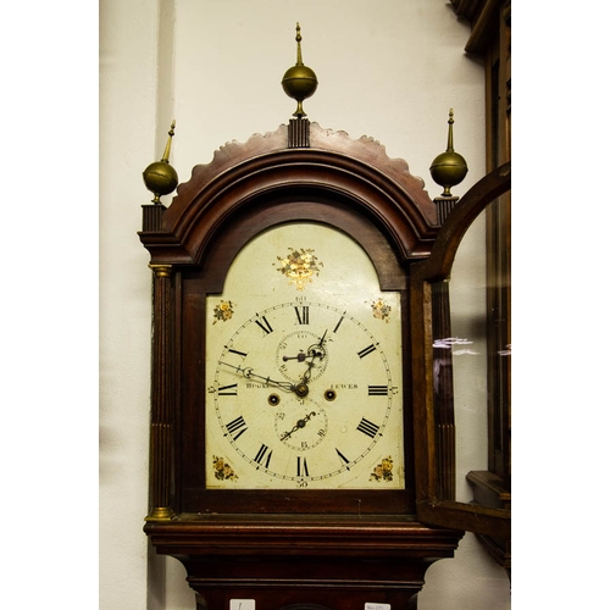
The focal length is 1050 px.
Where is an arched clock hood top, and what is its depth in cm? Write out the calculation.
Pixel: (293, 184)
Endpoints: (156, 206), (422, 184)
Size in pixels = sqrt((422 - 156)**2 + (206 - 184)**2) = 267 px
Real size ~ 40.8 cm
Depth = focal length * real size / size in pixels = 1050 * 40.8 / 267 = 160.4 cm
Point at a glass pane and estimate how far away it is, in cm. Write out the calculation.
Pixel: (477, 351)
Endpoints: (480, 500), (489, 205)
Size in pixels = sqrt((489 - 480)**2 + (500 - 205)**2) = 295 px
Real size ~ 40.9 cm
Depth = focal length * real size / size in pixels = 1050 * 40.9 / 295 = 145.6 cm
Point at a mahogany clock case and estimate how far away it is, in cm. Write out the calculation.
Pixel: (210, 255)
Endpoints: (217, 511), (316, 127)
Size in pixels = sqrt((316 - 217)**2 + (511 - 127)**2) = 397 px
Real size ~ 60.9 cm
Depth = focal length * real size / size in pixels = 1050 * 60.9 / 397 = 161.1 cm
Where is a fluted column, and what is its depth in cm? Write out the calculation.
Pixel: (161, 397)
Endpoints: (161, 519), (164, 265)
Size in pixels = sqrt((164 - 161)**2 + (519 - 265)**2) = 254 px
Real size ~ 38.6 cm
Depth = focal length * real size / size in pixels = 1050 * 38.6 / 254 = 159.6 cm
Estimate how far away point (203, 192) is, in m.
1.605
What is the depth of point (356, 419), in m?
1.598
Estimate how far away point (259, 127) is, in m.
1.945
